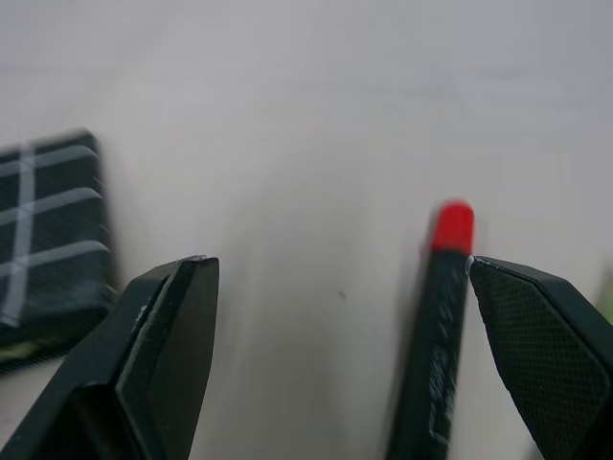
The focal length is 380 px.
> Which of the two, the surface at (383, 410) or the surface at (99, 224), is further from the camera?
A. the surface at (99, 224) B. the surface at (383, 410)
A.
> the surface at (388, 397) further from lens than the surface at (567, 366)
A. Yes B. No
A.
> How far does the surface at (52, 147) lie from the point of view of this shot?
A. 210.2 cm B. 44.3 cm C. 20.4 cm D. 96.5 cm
C.
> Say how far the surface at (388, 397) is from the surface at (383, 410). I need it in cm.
0.5 cm
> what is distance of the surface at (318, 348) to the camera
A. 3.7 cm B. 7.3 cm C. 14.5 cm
C.
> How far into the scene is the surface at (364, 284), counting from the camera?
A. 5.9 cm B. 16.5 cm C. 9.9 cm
B.
